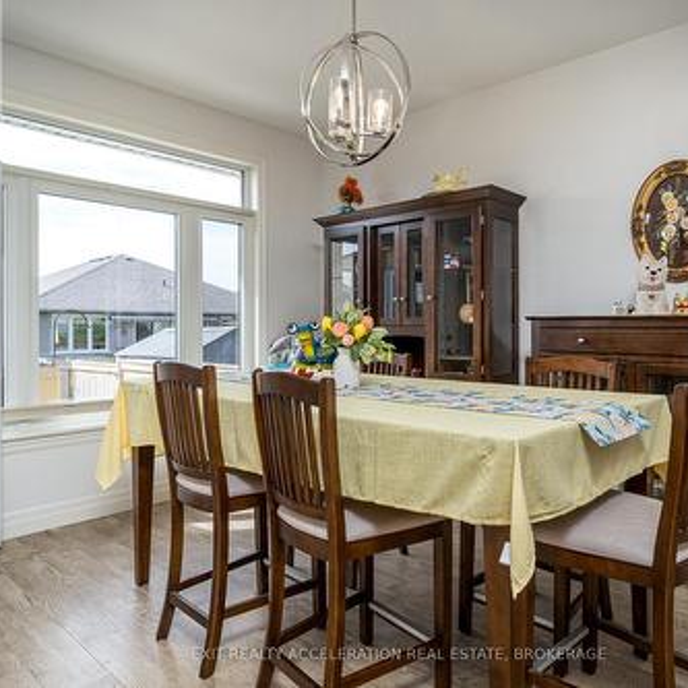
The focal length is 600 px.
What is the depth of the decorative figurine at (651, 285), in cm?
287.3
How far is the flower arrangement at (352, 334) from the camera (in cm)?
234.4
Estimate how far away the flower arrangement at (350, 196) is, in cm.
412.1
